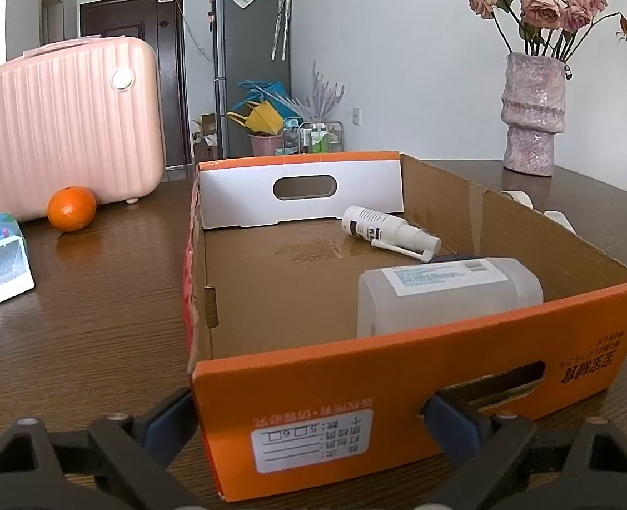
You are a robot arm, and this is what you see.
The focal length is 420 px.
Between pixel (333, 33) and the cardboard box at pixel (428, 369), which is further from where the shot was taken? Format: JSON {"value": "pixel (333, 33)"}
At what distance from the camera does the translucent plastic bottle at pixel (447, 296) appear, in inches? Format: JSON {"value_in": 6.4}
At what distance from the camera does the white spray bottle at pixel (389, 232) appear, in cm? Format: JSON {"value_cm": 34.8}
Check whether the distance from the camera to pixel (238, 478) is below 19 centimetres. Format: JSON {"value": true}
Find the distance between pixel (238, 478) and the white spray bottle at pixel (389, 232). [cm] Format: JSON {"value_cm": 25.7}
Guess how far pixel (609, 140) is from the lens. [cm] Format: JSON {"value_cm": 72.6}
